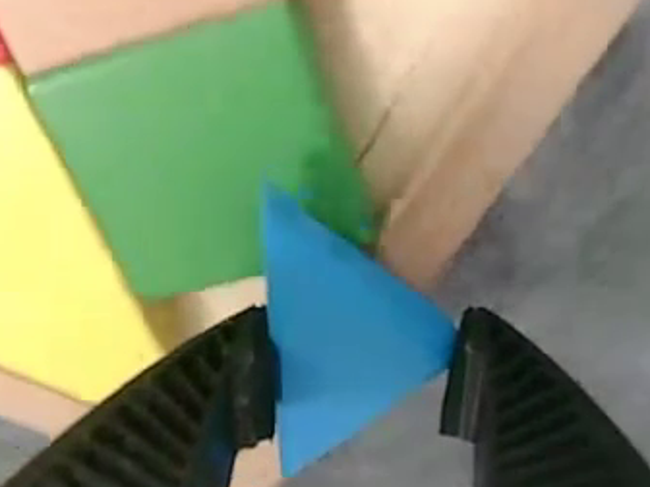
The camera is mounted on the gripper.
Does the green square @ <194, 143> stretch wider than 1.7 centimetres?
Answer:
yes
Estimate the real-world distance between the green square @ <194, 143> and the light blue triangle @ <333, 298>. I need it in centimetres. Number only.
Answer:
2.7
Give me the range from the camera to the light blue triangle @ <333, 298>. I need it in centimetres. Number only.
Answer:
11.3
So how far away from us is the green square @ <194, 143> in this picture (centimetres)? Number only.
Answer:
11.2
